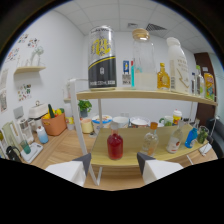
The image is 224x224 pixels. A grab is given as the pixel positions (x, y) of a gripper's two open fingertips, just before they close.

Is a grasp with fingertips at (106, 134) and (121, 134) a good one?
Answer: Yes

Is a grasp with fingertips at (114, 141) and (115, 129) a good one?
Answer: Yes

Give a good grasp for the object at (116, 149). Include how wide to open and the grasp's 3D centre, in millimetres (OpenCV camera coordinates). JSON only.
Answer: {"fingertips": [[106, 137], [122, 134]], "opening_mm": 38, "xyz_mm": [6, 52, 192]}

